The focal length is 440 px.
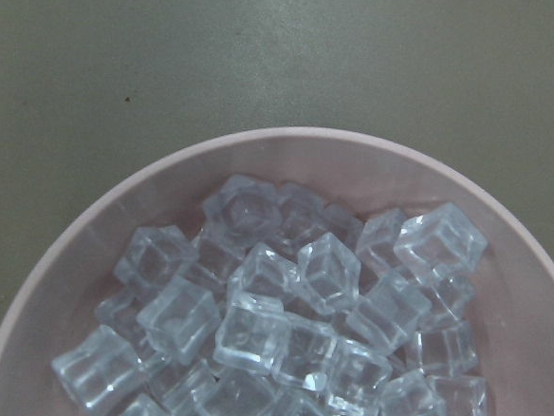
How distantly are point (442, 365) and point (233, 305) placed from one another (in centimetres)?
9.0

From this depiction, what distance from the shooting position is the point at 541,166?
0.262 m

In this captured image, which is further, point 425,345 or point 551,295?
point 425,345

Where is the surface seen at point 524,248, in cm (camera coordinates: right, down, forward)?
(8.6, 1.4, 15.3)

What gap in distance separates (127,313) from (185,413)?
44mm

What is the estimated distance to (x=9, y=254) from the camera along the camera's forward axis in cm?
22.7

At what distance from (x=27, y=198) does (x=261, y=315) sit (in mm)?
147

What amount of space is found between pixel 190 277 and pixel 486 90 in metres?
0.210

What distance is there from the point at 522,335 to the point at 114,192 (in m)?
0.159

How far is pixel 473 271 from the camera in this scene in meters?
0.173

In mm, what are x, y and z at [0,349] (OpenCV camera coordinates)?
(-81, 41, 127)

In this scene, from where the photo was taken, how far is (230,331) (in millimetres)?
170

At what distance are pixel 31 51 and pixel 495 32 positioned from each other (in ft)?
0.903

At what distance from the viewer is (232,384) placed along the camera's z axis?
169mm

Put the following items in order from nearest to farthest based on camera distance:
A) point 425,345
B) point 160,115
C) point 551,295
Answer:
point 551,295 → point 425,345 → point 160,115

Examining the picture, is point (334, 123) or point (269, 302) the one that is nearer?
point (269, 302)

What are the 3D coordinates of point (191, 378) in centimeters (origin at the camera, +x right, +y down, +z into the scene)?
(-3.3, 6.5, 16.8)

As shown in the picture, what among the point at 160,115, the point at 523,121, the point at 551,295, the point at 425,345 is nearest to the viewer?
the point at 551,295

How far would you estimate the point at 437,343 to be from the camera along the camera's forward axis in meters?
0.181

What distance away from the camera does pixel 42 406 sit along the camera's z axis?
0.149 metres

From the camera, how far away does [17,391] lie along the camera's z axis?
13.7 cm

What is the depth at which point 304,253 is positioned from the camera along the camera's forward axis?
18.3 centimetres
